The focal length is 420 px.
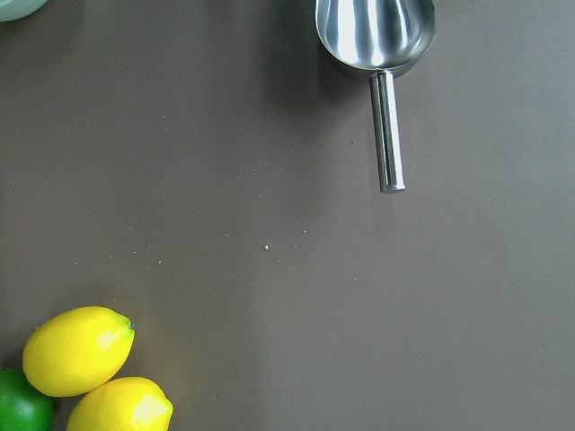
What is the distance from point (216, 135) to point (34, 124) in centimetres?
16.9

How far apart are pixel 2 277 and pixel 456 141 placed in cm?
43.0

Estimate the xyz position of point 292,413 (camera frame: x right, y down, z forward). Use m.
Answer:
(0.003, 0.178, 0.371)

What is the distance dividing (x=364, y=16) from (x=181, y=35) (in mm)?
163

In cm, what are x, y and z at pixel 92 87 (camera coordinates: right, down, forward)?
(-17.9, -11.6, 38.0)

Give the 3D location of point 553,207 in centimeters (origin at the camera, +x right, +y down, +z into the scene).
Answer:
(23.4, -0.6, 36.5)

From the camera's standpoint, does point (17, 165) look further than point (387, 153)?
Yes

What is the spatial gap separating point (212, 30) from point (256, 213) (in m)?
0.171

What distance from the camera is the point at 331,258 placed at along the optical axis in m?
0.371

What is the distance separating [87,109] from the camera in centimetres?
38.0

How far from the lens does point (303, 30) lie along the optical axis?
37.4 centimetres

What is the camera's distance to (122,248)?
0.377m

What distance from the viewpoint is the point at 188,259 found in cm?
37.5

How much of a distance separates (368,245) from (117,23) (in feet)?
1.002

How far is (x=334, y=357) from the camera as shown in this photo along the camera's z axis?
0.370 m

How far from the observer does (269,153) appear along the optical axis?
0.374 m

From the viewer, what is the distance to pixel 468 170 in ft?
1.207

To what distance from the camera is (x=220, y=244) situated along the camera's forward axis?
374 millimetres

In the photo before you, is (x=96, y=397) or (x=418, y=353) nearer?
(x=96, y=397)

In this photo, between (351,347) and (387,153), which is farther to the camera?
(351,347)

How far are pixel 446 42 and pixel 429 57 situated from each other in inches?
0.78
